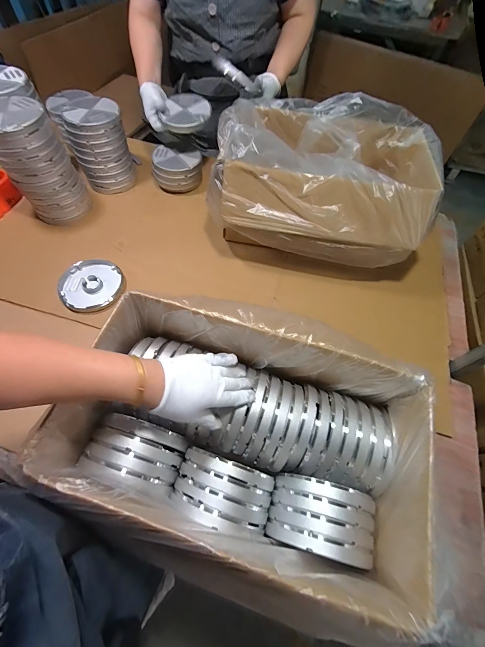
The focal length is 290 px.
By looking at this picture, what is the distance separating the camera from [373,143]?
0.679 metres

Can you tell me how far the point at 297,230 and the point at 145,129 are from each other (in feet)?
4.391

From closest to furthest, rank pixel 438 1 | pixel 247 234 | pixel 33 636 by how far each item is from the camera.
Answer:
pixel 33 636 < pixel 247 234 < pixel 438 1

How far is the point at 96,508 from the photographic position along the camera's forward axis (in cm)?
30.1

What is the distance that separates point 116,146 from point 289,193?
1.586 feet

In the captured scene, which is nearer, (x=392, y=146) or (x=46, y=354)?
(x=46, y=354)

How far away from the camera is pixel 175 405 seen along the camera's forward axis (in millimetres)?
345

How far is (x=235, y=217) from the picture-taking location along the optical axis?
597 millimetres

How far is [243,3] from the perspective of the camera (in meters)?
0.671

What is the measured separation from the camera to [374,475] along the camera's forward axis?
0.398m

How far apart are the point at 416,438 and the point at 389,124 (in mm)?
689

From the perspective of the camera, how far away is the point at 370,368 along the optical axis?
1.291 ft

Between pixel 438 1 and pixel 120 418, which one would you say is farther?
pixel 438 1

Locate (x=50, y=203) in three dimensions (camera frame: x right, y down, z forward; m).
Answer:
(-0.461, -0.288, 0.685)

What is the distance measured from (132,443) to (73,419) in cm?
8.1

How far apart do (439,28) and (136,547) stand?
245.4 cm

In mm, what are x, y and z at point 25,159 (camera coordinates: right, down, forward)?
(-447, -338, 587)

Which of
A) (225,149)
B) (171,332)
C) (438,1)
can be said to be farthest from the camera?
(438,1)

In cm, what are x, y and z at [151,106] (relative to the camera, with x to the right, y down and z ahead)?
(-23.4, -55.6, 73.0)

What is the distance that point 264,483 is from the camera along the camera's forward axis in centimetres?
39.4

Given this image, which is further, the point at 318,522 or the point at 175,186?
the point at 175,186

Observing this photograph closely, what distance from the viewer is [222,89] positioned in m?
0.811

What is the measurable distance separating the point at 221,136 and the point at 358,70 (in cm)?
166.4
